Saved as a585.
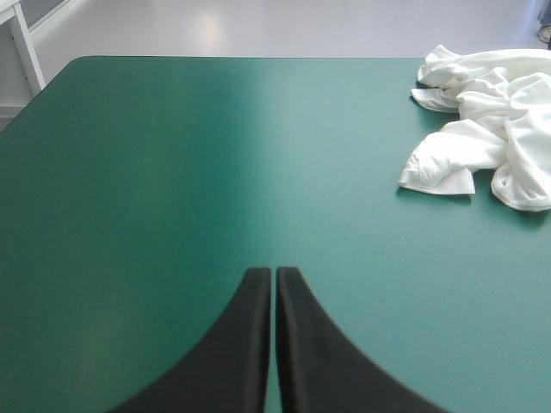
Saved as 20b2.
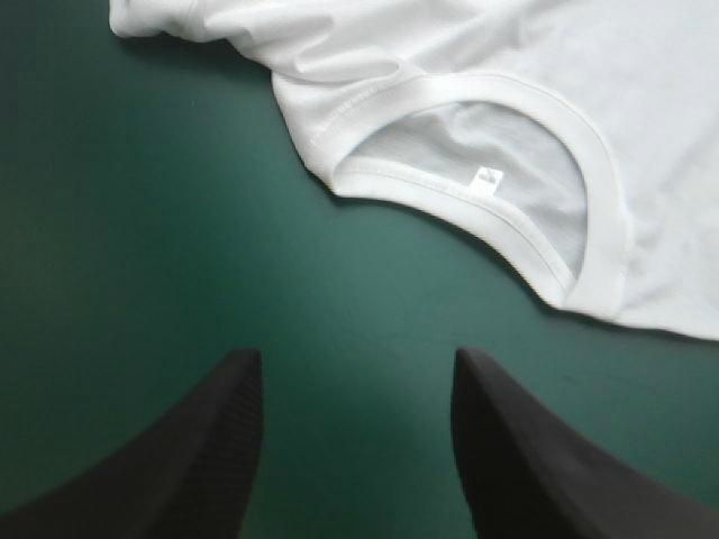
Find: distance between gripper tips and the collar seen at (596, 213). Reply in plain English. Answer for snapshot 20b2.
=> Roughly 248 mm.
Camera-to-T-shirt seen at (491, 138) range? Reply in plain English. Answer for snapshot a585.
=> Estimated at 468 mm.
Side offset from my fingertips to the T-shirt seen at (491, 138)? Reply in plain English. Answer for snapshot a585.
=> Maybe 240 mm right.
